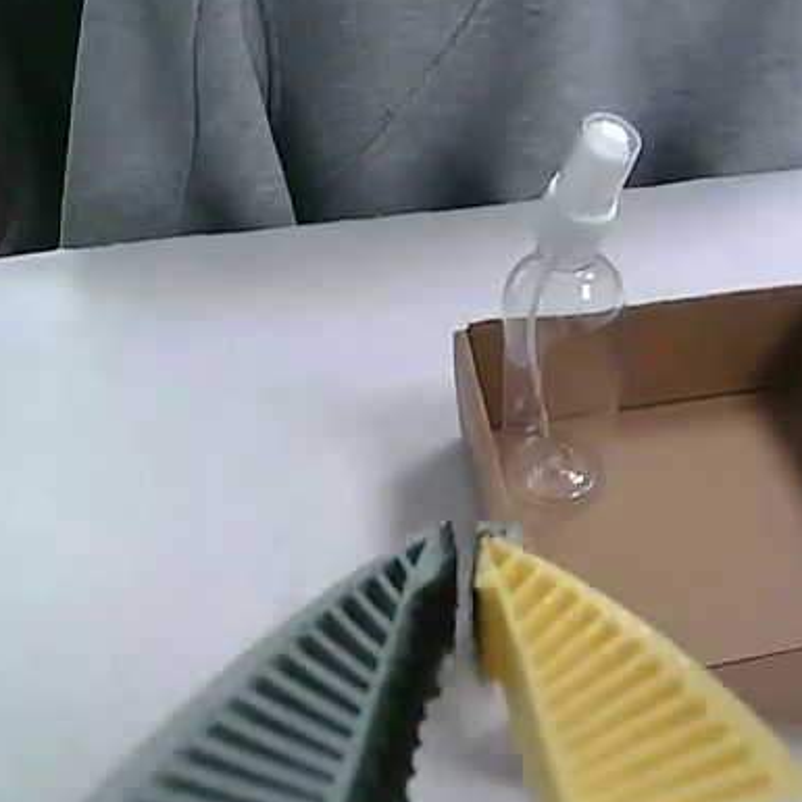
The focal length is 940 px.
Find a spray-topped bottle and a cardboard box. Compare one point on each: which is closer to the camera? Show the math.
Spray-topped bottle: at (561, 292), depth: about 34.1 cm
Cardboard box: at (794, 515), depth: about 39.4 cm
Comparison: 34.1 < 39.4
Answer: spray-topped bottle
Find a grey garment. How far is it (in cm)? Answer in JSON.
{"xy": [330, 36], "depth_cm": 51.1}
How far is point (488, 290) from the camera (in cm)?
49.7
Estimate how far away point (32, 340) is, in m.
0.471
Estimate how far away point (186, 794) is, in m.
0.081
